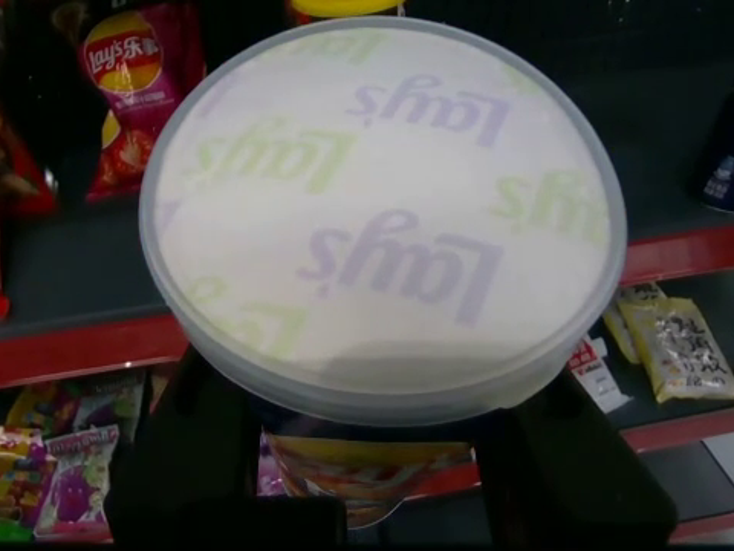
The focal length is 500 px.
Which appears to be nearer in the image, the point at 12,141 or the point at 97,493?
the point at 12,141

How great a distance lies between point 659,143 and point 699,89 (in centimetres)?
15.3

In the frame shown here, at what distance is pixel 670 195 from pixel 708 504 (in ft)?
3.028

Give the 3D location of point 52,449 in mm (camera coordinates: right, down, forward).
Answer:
(-457, 253, 683)

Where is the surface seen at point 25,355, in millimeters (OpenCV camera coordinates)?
(-266, 63, 364)

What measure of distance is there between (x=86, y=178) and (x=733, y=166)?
616 mm

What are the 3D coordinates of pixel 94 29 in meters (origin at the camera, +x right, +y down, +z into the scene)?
(-0.257, -0.232, 0.451)

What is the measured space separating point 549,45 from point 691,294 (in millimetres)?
549

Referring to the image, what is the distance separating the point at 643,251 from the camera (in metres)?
0.438

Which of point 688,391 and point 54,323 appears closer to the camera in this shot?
point 54,323

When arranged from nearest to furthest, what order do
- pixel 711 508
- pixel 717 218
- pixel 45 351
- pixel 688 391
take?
pixel 45 351 < pixel 717 218 < pixel 688 391 < pixel 711 508

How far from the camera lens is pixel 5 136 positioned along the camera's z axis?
1.525 feet

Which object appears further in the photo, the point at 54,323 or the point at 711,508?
the point at 711,508

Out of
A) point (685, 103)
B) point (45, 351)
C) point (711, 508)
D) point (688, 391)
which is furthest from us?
point (711, 508)

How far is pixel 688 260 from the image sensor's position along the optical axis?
1.473 feet

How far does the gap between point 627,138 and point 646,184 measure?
0.289 feet

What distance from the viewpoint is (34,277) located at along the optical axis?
1.339 ft

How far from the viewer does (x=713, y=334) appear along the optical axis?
87.4 centimetres

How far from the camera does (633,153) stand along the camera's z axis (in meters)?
0.536

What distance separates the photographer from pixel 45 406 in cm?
74.9

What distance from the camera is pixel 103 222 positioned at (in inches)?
18.32

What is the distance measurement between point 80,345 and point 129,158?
0.198 metres

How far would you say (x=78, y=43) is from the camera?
45.4cm
